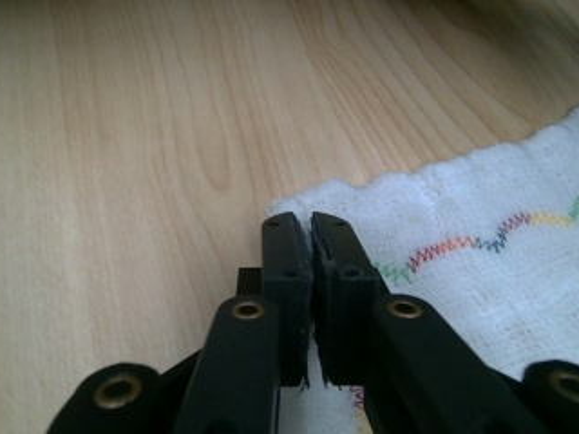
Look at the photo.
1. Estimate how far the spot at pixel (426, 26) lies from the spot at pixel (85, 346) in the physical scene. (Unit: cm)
~18.1 centimeters.
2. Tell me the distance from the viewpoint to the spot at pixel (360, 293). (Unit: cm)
~7.6 centimeters.
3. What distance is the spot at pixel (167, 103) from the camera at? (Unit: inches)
~5.3 inches.
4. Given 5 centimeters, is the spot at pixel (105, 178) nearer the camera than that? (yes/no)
No.
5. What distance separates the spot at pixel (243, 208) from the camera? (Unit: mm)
~123 millimeters.
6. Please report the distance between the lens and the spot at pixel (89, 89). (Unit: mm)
~132 millimeters.
